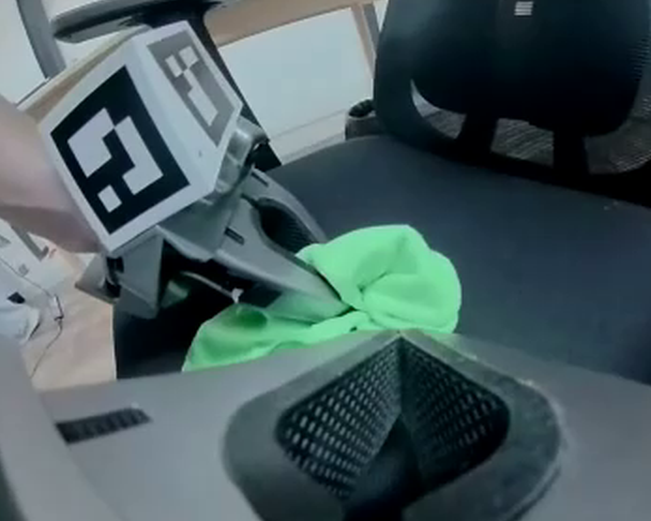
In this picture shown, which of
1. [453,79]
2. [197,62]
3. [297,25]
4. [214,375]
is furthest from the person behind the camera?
[297,25]

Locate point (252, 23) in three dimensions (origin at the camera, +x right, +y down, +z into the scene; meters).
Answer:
(-0.193, -0.499, 0.493)

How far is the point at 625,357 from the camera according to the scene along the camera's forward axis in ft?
0.32

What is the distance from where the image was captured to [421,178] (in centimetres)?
31.0

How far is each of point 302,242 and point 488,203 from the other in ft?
0.61

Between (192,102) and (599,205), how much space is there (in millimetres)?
320

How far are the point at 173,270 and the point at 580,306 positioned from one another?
0.767 ft

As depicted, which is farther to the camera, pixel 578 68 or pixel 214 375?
pixel 578 68

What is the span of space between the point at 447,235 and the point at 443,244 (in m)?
0.01

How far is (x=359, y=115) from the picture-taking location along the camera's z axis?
103.3 centimetres

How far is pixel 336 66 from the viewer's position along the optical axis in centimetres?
137.5

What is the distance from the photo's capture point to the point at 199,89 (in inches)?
4.31

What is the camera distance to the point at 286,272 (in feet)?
0.52

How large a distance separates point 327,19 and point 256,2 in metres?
1.09

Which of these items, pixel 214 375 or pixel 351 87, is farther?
pixel 351 87

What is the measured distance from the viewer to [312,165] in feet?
1.29

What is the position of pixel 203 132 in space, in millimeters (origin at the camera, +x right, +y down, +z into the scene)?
(-51, -48, 105)

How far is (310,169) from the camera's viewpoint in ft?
1.27

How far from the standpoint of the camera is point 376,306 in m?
0.18

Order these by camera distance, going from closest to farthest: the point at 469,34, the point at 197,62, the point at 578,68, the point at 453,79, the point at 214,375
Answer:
the point at 214,375 → the point at 197,62 → the point at 578,68 → the point at 469,34 → the point at 453,79

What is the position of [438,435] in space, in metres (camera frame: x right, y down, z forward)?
(0.036, 0.064, 0.091)

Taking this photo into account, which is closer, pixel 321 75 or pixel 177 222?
pixel 177 222

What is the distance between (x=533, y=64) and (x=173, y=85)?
13.72 inches
